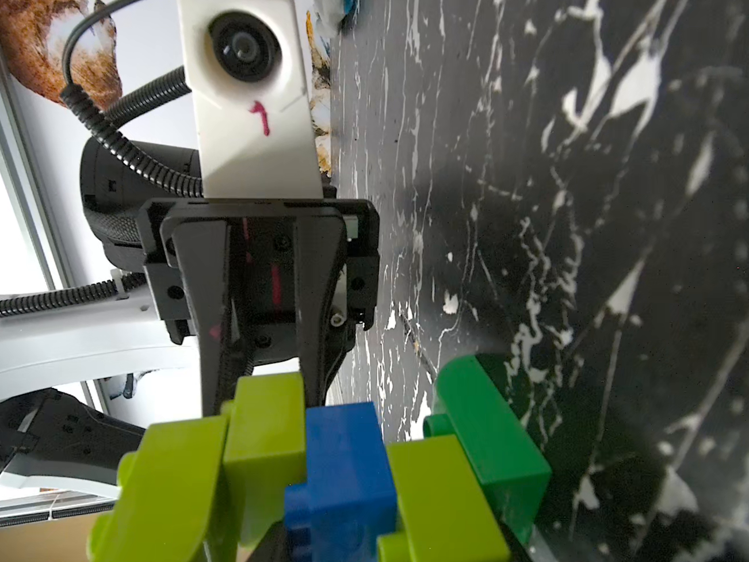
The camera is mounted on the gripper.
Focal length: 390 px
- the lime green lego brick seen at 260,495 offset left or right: left 2.8 centimeters
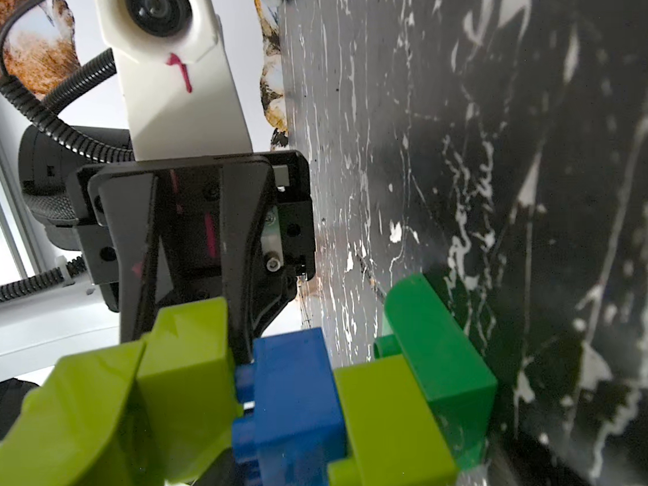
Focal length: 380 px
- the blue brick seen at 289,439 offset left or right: left 1.8 centimeters
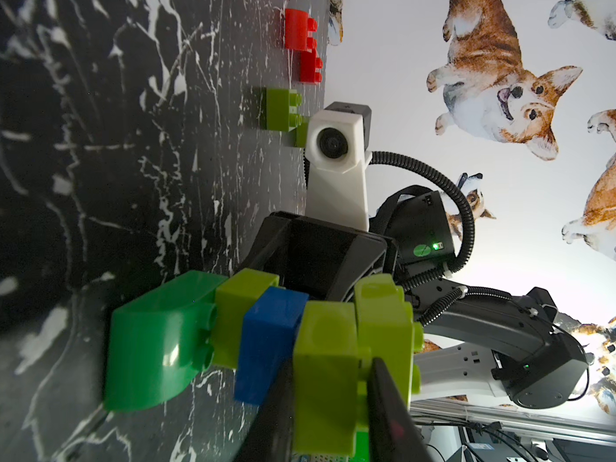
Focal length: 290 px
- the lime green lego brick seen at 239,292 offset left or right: left 3.6 centimeters
